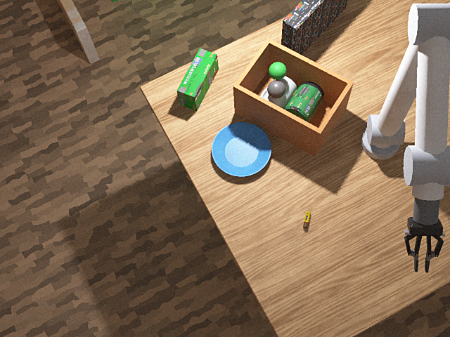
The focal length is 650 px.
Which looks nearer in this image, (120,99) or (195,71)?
(195,71)

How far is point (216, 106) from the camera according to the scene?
2.107 meters

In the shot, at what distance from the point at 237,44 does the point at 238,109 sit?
0.879 ft

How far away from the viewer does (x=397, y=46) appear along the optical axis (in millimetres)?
2164

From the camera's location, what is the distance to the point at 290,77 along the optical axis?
2097mm

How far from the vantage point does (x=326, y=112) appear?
207.8cm

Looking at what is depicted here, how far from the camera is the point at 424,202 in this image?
144.9cm

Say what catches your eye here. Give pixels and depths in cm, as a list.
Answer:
- jar [305,100]: 199.0 cm
- box [197,79]: 203.9 cm

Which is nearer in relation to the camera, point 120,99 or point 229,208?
point 229,208

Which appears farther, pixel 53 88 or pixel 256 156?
pixel 53 88

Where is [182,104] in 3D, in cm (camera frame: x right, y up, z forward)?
(-13.8, 20.9, 210.2)

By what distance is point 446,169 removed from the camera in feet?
4.604

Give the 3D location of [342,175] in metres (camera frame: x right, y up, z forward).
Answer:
(0.362, -0.021, 1.998)

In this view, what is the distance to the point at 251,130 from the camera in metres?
2.052

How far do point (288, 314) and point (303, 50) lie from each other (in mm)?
866

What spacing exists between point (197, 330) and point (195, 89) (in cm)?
117.6

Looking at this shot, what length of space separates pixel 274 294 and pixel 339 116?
59.5 centimetres

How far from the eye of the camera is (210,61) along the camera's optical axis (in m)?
2.062
